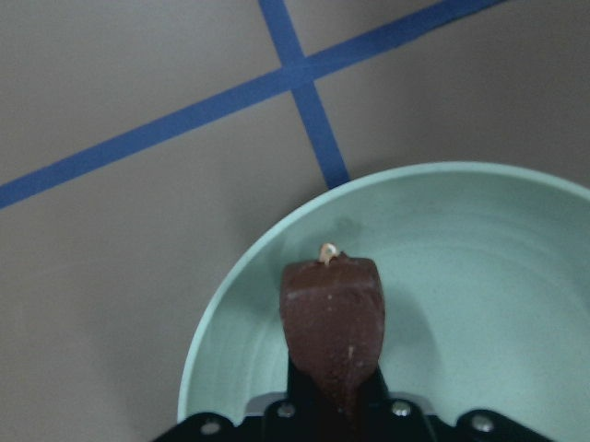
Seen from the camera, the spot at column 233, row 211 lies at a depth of 18.0 centimetres.
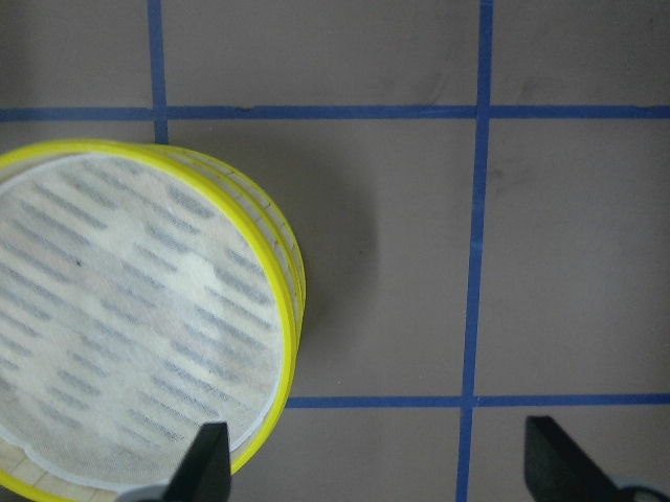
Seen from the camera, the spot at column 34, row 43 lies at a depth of 35.4 centimetres.
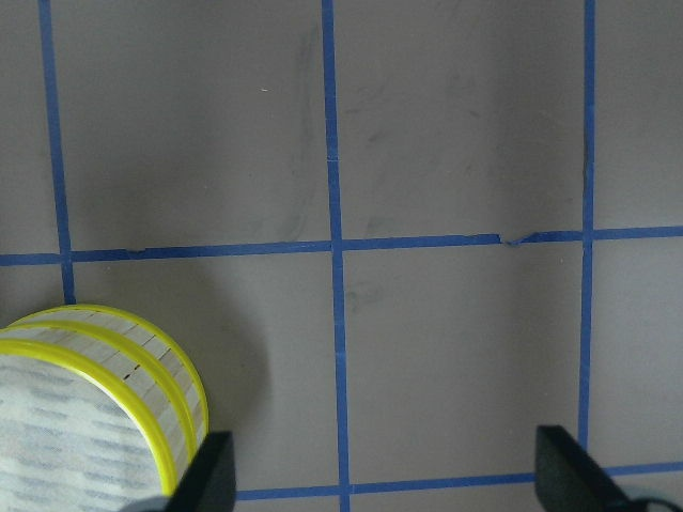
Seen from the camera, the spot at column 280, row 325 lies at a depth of 46.0 centimetres.
